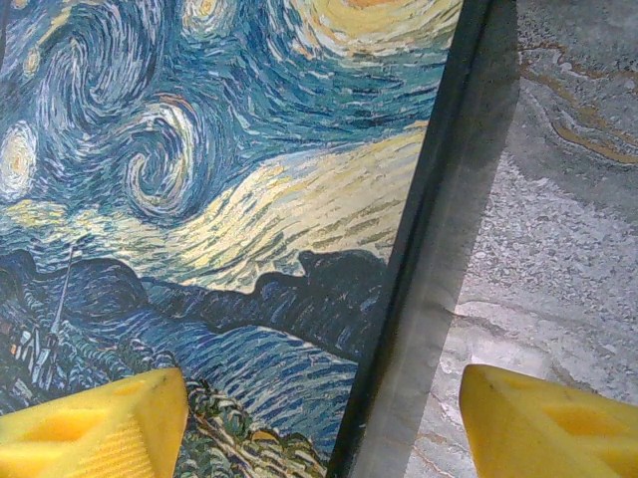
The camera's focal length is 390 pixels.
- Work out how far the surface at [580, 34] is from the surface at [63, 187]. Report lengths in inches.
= 7.3
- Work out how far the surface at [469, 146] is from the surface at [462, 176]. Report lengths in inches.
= 0.5
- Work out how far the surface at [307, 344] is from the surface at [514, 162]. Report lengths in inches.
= 4.1
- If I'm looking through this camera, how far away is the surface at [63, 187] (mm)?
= 130
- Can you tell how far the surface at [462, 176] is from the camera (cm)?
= 14.8
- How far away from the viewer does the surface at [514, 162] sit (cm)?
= 14.0
